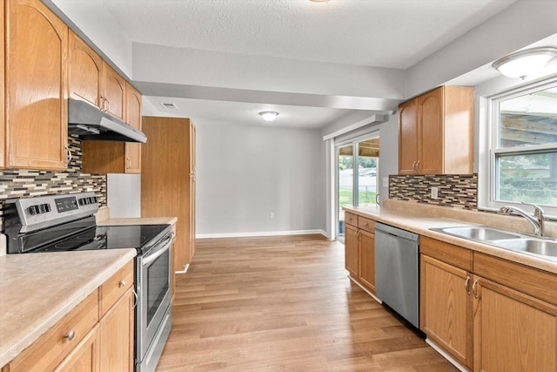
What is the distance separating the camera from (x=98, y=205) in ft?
7.75

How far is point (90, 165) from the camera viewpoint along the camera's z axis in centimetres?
222

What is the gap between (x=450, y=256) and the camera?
70.7 inches

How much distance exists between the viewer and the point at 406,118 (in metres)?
2.92

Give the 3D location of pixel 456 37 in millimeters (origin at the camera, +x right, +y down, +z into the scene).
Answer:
(1512, -1264, 2240)

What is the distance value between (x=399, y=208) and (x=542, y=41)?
78.3 inches

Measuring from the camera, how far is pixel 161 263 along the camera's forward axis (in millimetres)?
1972

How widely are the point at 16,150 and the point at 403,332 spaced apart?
282 cm

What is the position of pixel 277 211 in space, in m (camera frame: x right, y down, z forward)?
(-0.03, 0.56, 5.90)

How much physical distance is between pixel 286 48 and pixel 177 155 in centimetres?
198

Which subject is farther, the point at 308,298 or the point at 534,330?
the point at 308,298

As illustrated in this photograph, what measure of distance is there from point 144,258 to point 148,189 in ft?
7.07

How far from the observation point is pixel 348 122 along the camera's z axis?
4.58 metres

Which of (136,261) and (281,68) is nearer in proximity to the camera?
(136,261)

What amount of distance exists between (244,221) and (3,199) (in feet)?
14.6

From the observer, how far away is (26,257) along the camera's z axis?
51.9 inches

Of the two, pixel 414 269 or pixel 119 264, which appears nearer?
pixel 119 264

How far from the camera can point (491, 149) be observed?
237 centimetres

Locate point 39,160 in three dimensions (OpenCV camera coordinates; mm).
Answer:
(-1149, -121, 1269)

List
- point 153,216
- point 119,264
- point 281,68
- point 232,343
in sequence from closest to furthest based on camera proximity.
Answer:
point 119,264, point 232,343, point 281,68, point 153,216

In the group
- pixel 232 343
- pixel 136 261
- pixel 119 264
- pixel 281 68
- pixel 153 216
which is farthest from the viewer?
pixel 153 216

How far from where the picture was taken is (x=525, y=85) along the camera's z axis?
82.6 inches

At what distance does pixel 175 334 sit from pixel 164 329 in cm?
23
